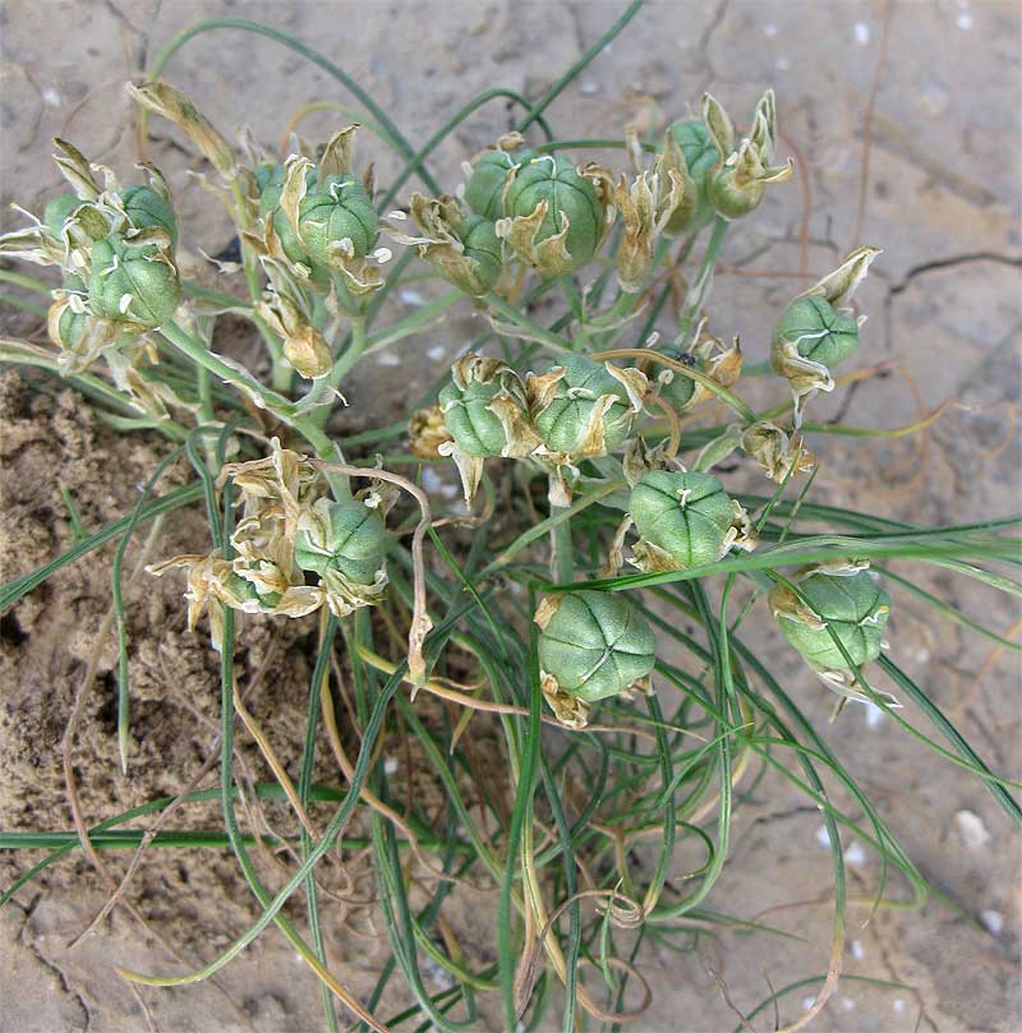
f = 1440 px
### How far away from the viewer does the green seed capsule seen at (595, 645) sit? A rough figure will do. Reply in plain English.
From where the picture was taken, the green seed capsule seen at (595, 645) is about 11 centimeters away.

### Planning a pinch grasp on the flower head cluster seen at (291, 545): how wide is it? A rough figure will do. Reply in plain English.
The physical width of the flower head cluster seen at (291, 545) comes out to 2 centimeters.

### Depth estimate for the flower head cluster seen at (291, 545), please. A rough figure will do. Reply in plain English.
Seen from the camera, the flower head cluster seen at (291, 545) lies at a depth of 11 centimeters.

